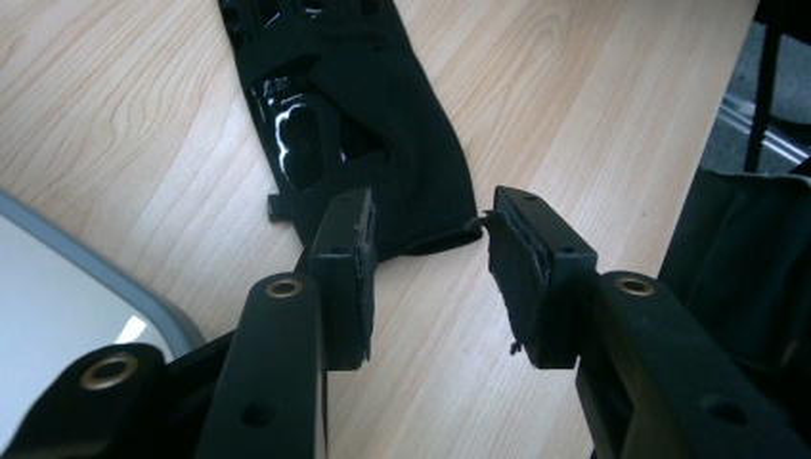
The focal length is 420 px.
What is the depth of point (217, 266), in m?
0.194
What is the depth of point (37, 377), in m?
0.170
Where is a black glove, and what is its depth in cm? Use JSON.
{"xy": [350, 119], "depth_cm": 21.1}
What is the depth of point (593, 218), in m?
0.227
